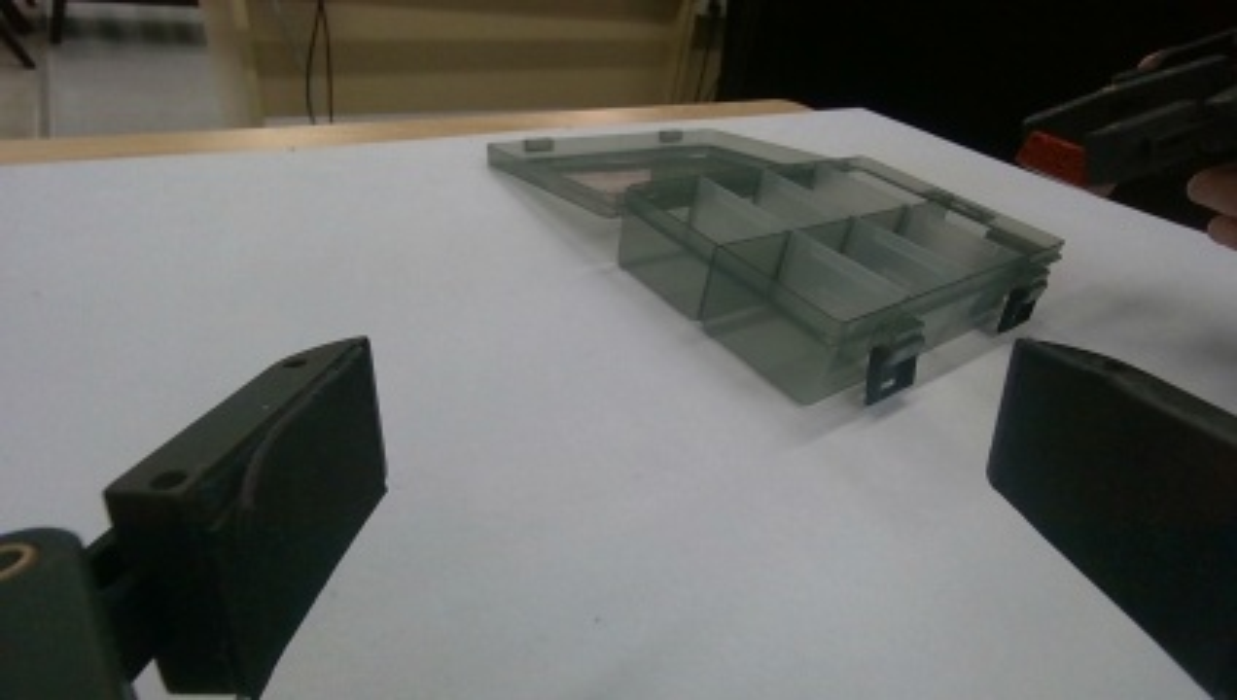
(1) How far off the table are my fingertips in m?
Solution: 0.086 m
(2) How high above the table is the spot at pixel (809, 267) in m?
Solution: 0.031 m
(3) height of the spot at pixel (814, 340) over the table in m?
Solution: 0.030 m
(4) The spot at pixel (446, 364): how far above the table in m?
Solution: 0.000 m
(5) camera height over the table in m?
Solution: 0.150 m
